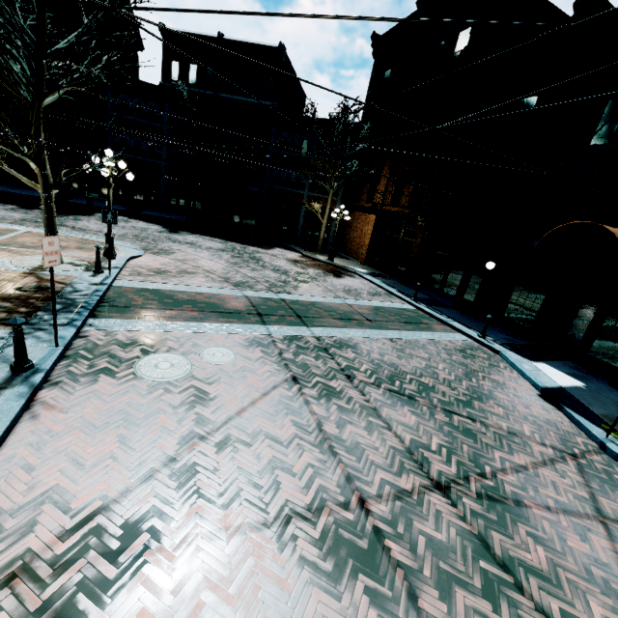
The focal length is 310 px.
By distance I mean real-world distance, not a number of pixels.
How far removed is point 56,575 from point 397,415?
509 cm

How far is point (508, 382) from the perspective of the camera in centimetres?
840

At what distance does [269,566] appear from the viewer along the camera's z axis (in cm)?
309

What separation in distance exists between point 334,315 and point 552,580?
8080 mm

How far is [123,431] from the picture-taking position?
430 cm

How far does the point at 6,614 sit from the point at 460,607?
3.97 meters

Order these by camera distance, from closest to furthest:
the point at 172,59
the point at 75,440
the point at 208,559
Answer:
the point at 208,559
the point at 75,440
the point at 172,59

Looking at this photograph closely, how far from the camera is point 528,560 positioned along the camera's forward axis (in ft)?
12.1

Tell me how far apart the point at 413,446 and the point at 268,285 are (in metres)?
8.91

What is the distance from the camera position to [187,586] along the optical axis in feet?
9.22

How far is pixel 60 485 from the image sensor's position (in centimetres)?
344

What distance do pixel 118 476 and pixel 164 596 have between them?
4.85 feet

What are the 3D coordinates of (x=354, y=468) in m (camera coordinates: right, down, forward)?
(0.67, 2.33, 4.50)

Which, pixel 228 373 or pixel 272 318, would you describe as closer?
pixel 228 373

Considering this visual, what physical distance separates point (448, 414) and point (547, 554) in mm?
2664

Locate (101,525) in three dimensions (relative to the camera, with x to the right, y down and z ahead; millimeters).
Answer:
(-2104, 2202, 3139)

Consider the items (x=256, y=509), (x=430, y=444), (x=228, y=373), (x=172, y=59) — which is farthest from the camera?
(x=172, y=59)

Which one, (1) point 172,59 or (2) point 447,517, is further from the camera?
(1) point 172,59

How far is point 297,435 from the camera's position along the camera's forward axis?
4898mm

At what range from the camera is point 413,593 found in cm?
312

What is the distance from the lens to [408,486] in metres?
4.39

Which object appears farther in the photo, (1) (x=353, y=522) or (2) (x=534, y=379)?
(2) (x=534, y=379)

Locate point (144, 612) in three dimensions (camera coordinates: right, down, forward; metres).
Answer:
(-1.38, 2.54, 2.58)
